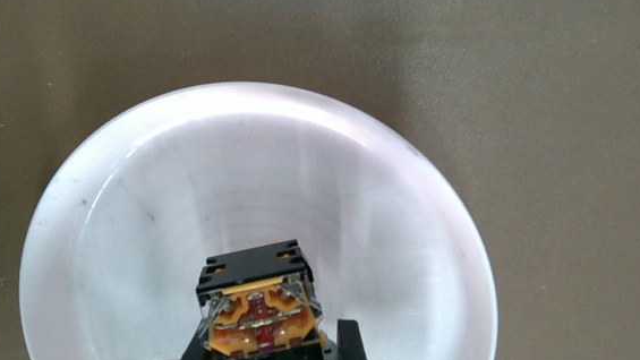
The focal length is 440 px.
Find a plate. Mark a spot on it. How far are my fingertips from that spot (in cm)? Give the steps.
Where the fingertips would meet: pixel (283, 345), depth: about 16.4 cm
Plate: pixel (207, 170), depth: about 17.1 cm
Forward = object depth - fingertip depth = 17.1 - 16.4 = 0.7 cm
Right of the fingertips: about -3.0 cm
Down from the fingertips: about -6.6 cm
Total distance = sqrt(forward^2 + right^2 + down^2) = sqrt(0.7^2 + (-3.0)^2 + (-6.6)^2) = 7.3 cm
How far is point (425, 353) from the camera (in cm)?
17.7
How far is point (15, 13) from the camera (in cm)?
16.9
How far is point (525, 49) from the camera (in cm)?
15.7
